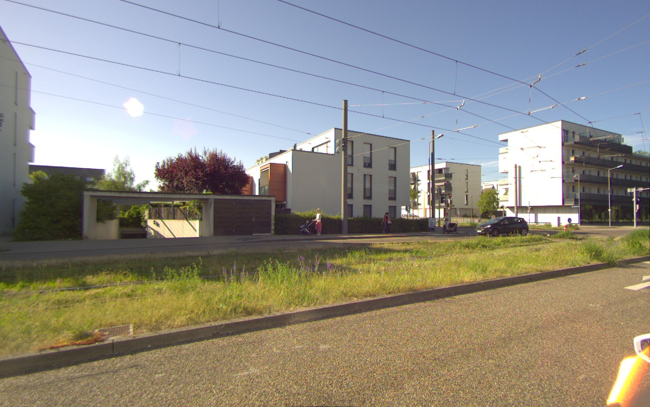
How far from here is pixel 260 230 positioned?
22.7 metres

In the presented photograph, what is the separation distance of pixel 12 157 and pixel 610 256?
1366 inches

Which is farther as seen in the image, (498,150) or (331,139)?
(498,150)

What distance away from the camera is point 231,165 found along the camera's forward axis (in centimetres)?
2899

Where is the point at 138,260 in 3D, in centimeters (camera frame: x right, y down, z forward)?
(-553, 155, 978)

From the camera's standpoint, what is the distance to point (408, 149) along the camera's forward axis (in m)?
35.3

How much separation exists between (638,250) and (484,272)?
318 inches

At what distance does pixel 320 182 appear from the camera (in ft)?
96.6

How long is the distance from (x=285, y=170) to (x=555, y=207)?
50.2m

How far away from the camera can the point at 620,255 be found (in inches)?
400

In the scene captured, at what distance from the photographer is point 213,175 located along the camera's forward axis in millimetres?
27142

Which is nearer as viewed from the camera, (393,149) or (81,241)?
(81,241)

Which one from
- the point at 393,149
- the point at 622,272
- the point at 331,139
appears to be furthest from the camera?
the point at 393,149

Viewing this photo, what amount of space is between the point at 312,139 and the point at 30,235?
23051mm

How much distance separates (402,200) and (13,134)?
3270 cm

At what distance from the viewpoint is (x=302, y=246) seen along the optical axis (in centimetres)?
1393

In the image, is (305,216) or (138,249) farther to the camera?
(305,216)

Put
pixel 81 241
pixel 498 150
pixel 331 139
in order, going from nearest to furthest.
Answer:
pixel 81 241 → pixel 331 139 → pixel 498 150

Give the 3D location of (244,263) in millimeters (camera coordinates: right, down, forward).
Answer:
(-2239, 1492, 9049)

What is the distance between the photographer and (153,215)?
97.7ft

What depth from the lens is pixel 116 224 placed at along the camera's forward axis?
117ft

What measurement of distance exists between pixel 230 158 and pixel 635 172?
80369 mm

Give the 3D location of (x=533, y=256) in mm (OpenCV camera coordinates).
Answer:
(5819, 1377, 9439)
